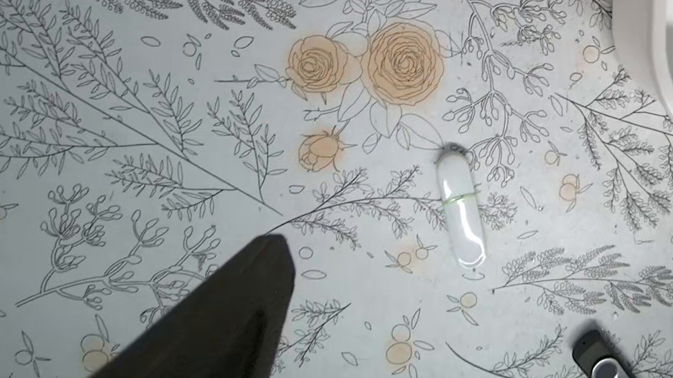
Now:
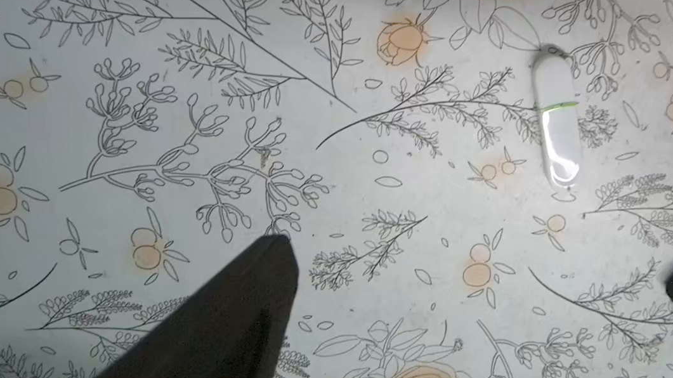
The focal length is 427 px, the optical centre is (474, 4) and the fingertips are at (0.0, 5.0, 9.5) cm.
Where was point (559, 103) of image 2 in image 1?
[461, 194]
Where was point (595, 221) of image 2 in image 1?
[503, 295]
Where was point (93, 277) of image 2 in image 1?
out of view
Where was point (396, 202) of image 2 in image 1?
[321, 292]
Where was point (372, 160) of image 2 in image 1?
[298, 257]
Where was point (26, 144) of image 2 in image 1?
out of view
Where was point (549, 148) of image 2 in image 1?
[456, 233]
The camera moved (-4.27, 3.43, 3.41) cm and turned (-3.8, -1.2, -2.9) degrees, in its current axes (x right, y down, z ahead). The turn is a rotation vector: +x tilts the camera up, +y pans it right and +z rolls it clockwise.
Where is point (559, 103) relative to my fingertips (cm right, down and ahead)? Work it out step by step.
In image 1: (461, 194)
Lens distortion: small
With the camera's turn undone = (461, 194) rotated by (3.8, 1.2, 2.9) degrees = (462, 160)
Parallax in x = 462 - 559 = -97 px
Pixels from centre = 462 - 474 = -12 px
Depth = (focal length * move right - pixels from centre * move ahead) / parallax = (427 * (-4.27) - (-12) * 3.41) / (-97) = (-1823.29 - (-40.92)) / (-97) = -1782.37 / (-97) = 18.4 cm
Right of the camera ≈ 3.6 cm
Down from the camera ≈ 4.0 cm
Offset = (right, down, depth) - fingertips = (3.6, 4.0, 18.4) - (0.0, 5.0, 9.5) = (3.6, -1.0, 8.9) cm
Between the fingers? no
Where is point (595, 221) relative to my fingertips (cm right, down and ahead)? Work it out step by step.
In image 1: (503, 295)
Lens distortion: small
With the camera's turn undone = (503, 295) rotated by (3.8, 1.2, 2.9) degrees = (497, 257)
Parallax in x = 497 - 595 = -98 px
Pixels from centre = 497 - 474 = 23 px
Depth = (focal length * move right - pixels from centre * move ahead) / parallax = (427 * (-4.27) - 23 * 3.41) / (-98) = (-1823.29 - 78.43) / (-98) = -1901.72 / (-98) = 19.4 cm
Right of the camera ≈ 5.5 cm
Down from the camera ≈ 9.2 cm
Offset = (right, down, depth) - fingertips = (5.5, 9.2, 19.4) - (0.0, 5.0, 9.5) = (5.5, 4.2, 9.9) cm
Between the fingers? no
